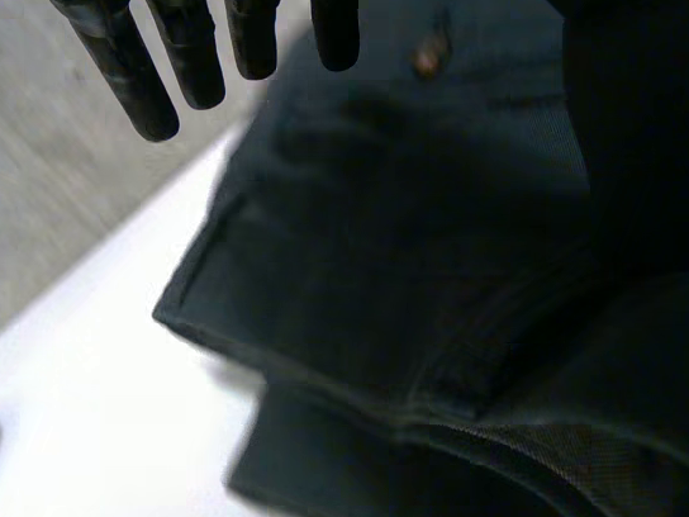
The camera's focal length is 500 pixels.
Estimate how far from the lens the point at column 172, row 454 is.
8.3 inches.
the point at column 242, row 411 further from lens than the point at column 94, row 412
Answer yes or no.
No.
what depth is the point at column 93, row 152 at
22.1 inches.
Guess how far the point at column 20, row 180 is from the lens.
20.8 inches.
